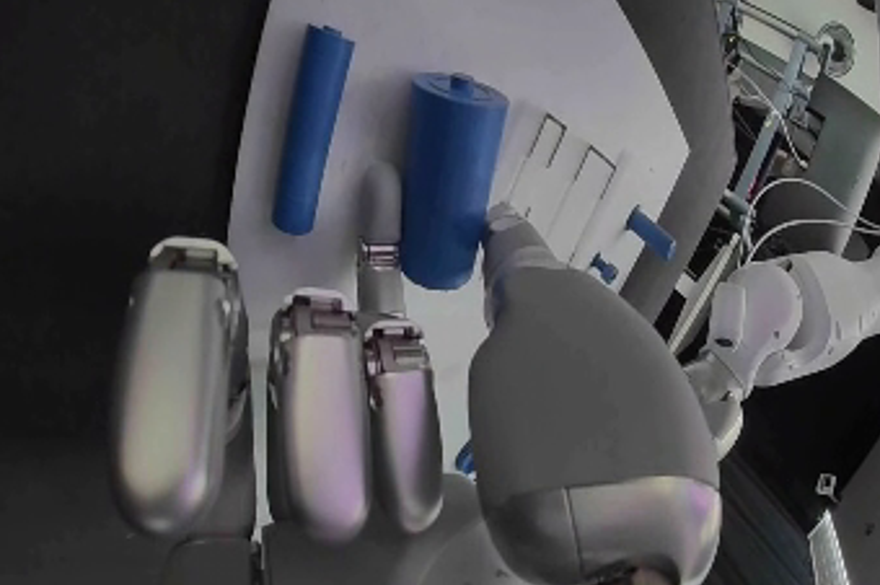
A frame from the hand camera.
In the real world, how wide is the cylinder near (454,120), in cm?

2.9 centimetres

How far into the scene is the cylinder near (454,120), counting from the camera, in cm?

10.1 centimetres

